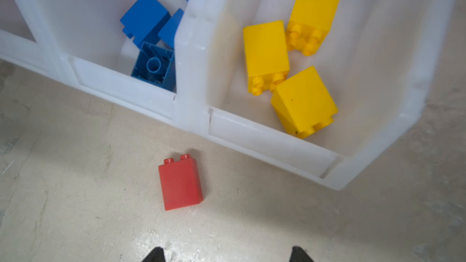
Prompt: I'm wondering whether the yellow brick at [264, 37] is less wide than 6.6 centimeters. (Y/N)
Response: Y.

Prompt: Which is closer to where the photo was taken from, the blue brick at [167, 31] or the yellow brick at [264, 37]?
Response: Checking the blue brick at [167, 31] against the yellow brick at [264, 37], the one with less depth is the yellow brick.

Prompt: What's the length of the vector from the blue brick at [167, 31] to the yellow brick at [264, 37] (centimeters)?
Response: The distance of the blue brick at [167, 31] from the yellow brick at [264, 37] is about 9.0 centimeters.

